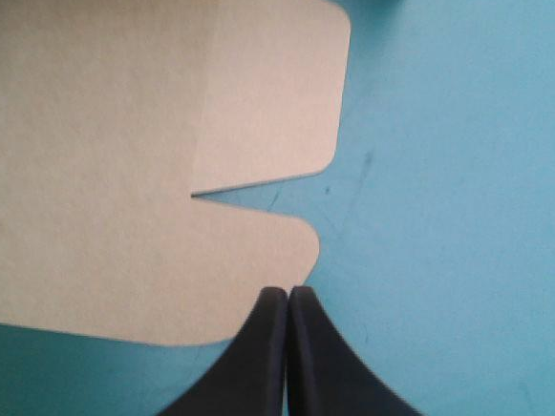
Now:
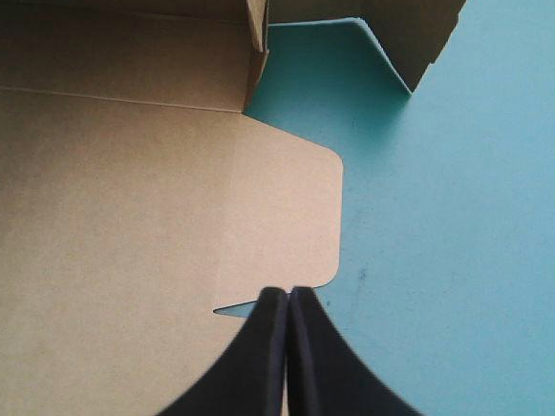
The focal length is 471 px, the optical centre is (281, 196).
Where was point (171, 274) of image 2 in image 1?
[143, 151]
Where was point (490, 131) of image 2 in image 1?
out of view
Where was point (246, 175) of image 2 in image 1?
[233, 35]
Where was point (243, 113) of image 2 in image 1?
out of view
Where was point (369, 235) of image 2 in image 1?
[378, 112]
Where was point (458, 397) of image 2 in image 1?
[466, 296]
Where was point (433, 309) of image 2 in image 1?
[446, 200]
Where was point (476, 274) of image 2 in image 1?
[502, 161]
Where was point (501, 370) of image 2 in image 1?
[519, 270]
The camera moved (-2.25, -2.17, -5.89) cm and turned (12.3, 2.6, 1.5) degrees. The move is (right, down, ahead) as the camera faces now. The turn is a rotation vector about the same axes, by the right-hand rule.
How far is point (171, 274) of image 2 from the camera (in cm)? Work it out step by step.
Match in image 1: (143, 151)
Lens distortion: small
Without the rotation = (143, 151) rotated by (-12.3, -2.6, -1.5) degrees = (119, 257)
Shift in x = 119 - 171 = -52 px
Pixels from centre = 119 - 281 = -162 px
Depth = (focal length * move right - pixels from centre * move ahead) / shift = (471 * (-2.25) - (-162) * (-5.89)) / (-52) = (-1059.75 - 954.18) / (-52) = -2013.93 / (-52) = 38.7 cm
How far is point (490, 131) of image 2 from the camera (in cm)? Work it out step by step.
Match in image 1: out of view, so can't triangulate
Depth: about 44.8 cm
